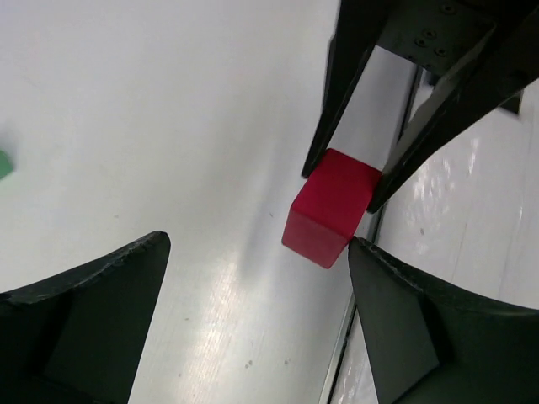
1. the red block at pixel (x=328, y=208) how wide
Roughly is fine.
About 3 cm, judging by the image.
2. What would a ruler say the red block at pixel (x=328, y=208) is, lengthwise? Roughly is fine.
Roughly 6 cm.
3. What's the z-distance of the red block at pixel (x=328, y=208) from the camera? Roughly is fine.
The depth is 15 cm.
